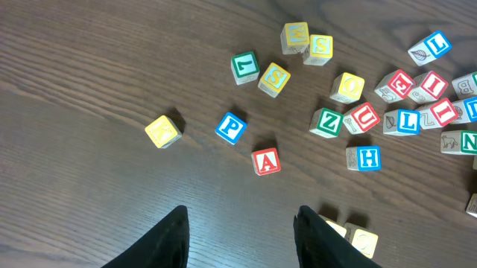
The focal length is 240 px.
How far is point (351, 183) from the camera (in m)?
0.333
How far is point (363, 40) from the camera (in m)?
0.351
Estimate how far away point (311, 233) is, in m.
0.073
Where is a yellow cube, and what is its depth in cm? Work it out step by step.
Position in the image: (162, 132)
Edges: (154, 120), (171, 143)
Size in the image = √((171 − 154)² + (143 − 120)²) = 29 px
Actual size ≈ 3.5 cm
Depth = focal length × actual size / size in the image = 240 × 3.5 / 29 = 29.0 cm
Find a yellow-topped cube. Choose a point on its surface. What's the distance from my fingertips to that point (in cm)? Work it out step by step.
Where the fingertips would meet: pixel (237, 219), depth ≈ 9.5 cm
Yellow-topped cube: pixel (318, 51), depth ≈ 31.5 cm
Ahead = object depth − fingertip depth = 31.5 − 9.5 = 22.0 cm
Right of the fingertips ≈ 10.3 cm
Down from the fingertips ≈ -14.1 cm
Distance = √(ahead² + right² + down²) = √(22.0² + 10.3² + (-14.1)²) = 28.1 cm
